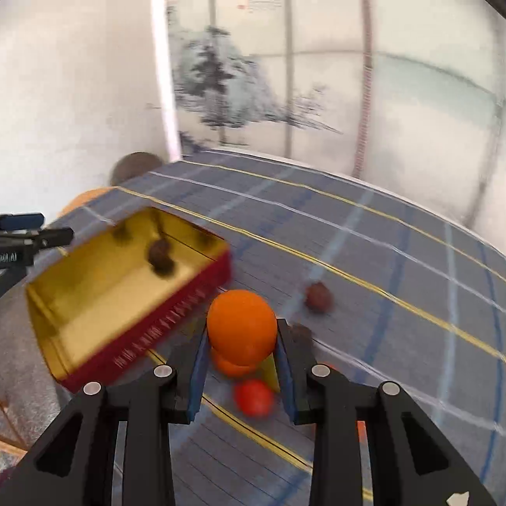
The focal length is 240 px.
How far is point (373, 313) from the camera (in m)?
0.24
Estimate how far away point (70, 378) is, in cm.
15.1
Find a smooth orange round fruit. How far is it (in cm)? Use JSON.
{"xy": [241, 324], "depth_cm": 9.6}
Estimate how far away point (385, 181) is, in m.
0.75
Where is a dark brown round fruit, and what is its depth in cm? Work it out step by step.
Location: (319, 299)
Opposite edges: (319, 281), (319, 313)
Size in pixels = 313 − 281 = 32 px
Physical size ≈ 3.4 cm
Depth = focal length × physical size ÷ size in pixels = 240 × 3.4 ÷ 32 = 25.5 cm
